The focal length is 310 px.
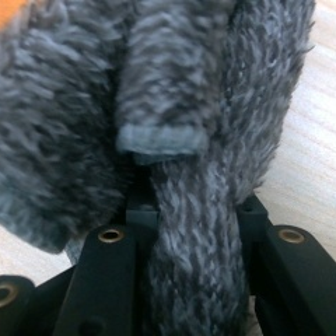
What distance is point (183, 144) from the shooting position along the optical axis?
6.6 cm

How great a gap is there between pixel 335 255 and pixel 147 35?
0.349 ft

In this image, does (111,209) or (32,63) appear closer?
(32,63)

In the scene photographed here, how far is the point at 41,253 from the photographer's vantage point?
4.88 inches

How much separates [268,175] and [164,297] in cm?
7.3

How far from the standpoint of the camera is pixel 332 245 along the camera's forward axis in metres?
0.118

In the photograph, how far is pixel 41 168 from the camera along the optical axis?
0.066m

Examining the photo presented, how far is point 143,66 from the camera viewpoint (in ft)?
0.207

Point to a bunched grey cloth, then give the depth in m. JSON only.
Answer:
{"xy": [142, 91], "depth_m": 0.063}

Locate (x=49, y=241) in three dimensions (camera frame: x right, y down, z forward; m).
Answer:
(-0.029, 0.018, 0.073)

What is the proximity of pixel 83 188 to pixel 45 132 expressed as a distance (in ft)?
0.056

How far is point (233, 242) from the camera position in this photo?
0.072 m

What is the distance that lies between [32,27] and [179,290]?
0.212 feet

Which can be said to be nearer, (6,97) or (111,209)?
(6,97)

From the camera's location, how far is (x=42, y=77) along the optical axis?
0.062 metres

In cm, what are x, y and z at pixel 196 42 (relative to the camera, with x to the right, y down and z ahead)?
(0.6, -2.6, 6.4)

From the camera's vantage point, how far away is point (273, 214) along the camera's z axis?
121mm
